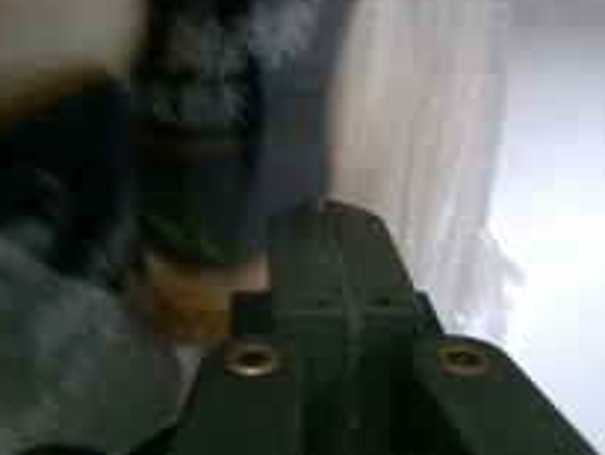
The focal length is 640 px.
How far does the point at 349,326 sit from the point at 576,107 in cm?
16.5

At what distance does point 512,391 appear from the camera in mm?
67

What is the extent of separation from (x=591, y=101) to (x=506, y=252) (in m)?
0.073

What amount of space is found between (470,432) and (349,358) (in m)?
0.021

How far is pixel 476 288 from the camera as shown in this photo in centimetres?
16.9

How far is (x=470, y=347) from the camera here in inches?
2.95

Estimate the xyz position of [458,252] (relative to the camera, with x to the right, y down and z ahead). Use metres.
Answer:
(0.041, 0.007, 0.175)

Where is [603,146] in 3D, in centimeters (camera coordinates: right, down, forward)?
(9.2, -2.5, 20.3)

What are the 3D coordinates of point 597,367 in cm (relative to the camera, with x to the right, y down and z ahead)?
(7.1, 3.4, 15.9)

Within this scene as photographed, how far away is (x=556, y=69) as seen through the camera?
0.732ft

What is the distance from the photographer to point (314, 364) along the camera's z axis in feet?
0.262

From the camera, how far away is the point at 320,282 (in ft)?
0.282

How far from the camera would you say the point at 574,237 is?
18.1 centimetres

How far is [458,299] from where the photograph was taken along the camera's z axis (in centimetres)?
16.6

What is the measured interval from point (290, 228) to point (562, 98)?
0.488 ft

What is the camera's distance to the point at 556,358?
159 mm
